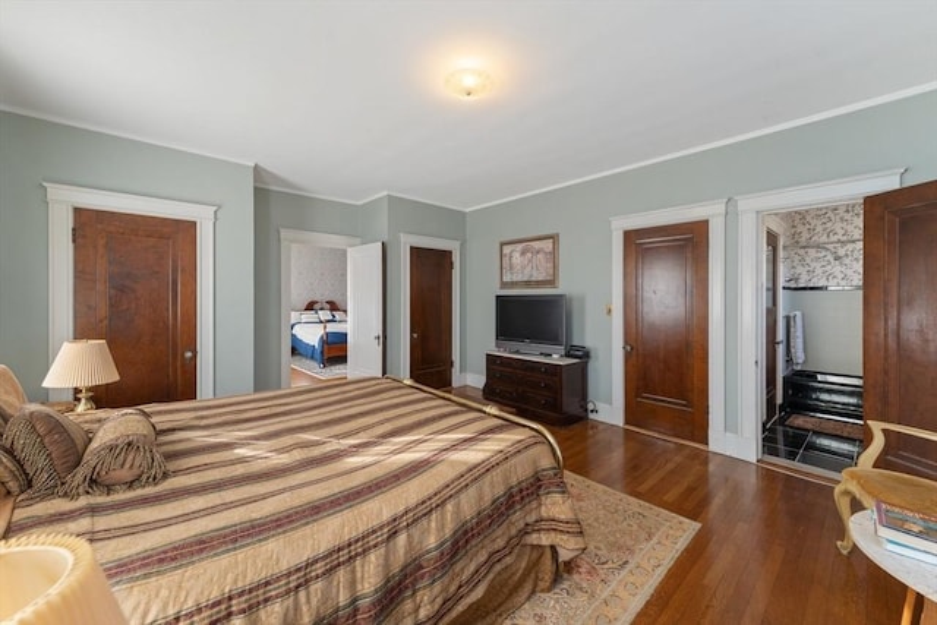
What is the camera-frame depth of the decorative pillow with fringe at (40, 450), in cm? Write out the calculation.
Opposite edges: (85, 430), (28, 492)
Actual size parallel to the image plane ≈ 26.5 cm
Apparent size = √((85 − 28)² + (492 − 430)²) = 84 px
Focal length ≈ 390 px
Distance from the camera = focal length × actual size / apparent size = 390 × 26.5 / 84 = 123.0 cm
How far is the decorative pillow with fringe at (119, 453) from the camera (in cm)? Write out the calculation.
Opposite edges: (67, 476), (167, 476)
Actual size parallel to the image plane ≈ 32.7 cm
Apparent size = 167 − 67 = 100 px
Distance from the camera = focal length × actual size / apparent size = 390 × 32.7 / 100 = 127.5 cm
